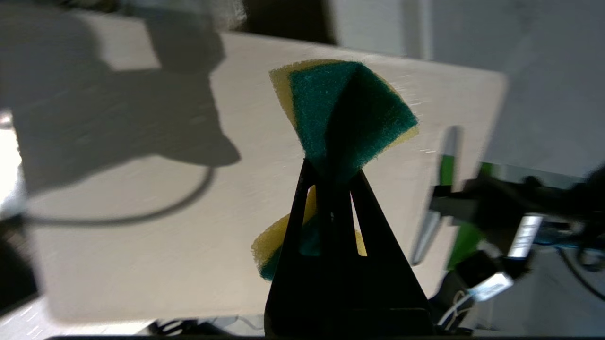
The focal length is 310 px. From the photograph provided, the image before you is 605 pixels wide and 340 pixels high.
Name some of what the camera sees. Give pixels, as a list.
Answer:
- pinched sponge (345,114)
- board (142,227)

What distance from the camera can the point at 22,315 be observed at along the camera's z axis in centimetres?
27.9
